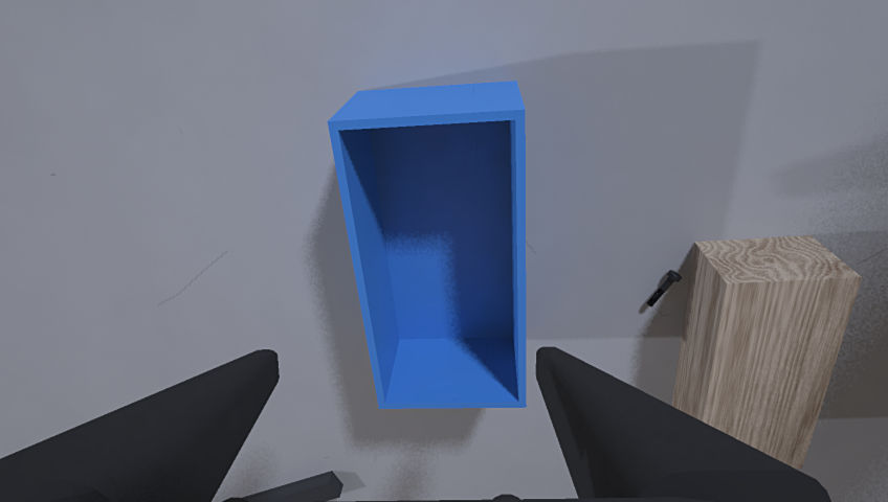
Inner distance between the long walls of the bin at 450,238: 5.2cm
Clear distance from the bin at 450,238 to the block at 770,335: 7.1cm
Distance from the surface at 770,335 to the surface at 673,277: 4.0cm
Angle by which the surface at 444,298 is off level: 0 degrees
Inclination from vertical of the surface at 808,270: 0 degrees
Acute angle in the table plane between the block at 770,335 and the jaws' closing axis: 84 degrees
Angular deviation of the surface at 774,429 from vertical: 90 degrees
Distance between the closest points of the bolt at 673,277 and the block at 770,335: 0.5cm
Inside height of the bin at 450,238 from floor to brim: 4.1cm
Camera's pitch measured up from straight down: 28 degrees
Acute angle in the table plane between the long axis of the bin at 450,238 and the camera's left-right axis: 86 degrees
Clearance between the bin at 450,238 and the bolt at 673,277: 5.4cm
